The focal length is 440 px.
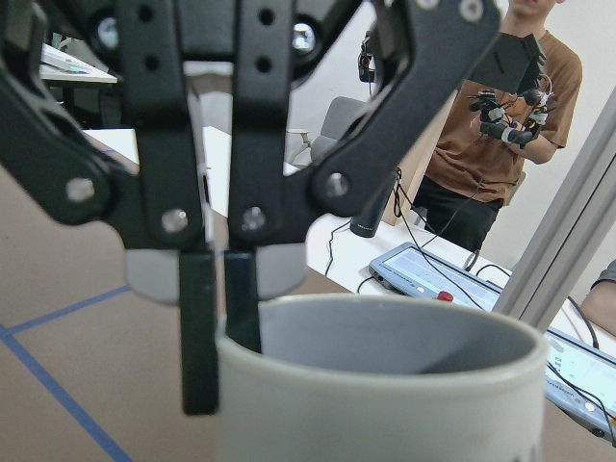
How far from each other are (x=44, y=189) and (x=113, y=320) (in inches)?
17.39

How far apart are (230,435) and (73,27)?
0.310 feet

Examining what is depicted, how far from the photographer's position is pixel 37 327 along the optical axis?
450 mm

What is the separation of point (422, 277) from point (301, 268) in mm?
890

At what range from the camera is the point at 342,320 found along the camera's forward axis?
0.154m

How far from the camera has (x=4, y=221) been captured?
0.597 metres

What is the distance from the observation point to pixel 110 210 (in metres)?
0.097

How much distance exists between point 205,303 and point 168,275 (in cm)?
1.0

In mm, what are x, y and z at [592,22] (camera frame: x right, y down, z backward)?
(1210, -884, -1889)

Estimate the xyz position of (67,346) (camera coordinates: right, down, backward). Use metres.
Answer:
(-0.239, 0.116, -0.439)

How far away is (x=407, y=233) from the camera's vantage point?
1.254 meters

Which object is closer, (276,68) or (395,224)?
(276,68)

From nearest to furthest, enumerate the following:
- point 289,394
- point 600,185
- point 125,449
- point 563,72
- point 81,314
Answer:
point 289,394
point 125,449
point 600,185
point 81,314
point 563,72

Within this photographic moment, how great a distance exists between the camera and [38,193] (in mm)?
92

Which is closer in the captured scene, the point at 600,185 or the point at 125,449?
the point at 125,449

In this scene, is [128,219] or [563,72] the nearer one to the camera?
[128,219]

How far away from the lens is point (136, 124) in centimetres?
9.3

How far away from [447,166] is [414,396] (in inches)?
59.71

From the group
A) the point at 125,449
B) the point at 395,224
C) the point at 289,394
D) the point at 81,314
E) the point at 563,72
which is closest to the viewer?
the point at 289,394

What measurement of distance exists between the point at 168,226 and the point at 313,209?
0.033 metres

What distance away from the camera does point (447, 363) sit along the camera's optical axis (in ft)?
0.465

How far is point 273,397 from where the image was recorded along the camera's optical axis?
0.088m

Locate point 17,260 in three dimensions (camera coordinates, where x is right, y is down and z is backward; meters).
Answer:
(-0.352, 0.037, -0.536)
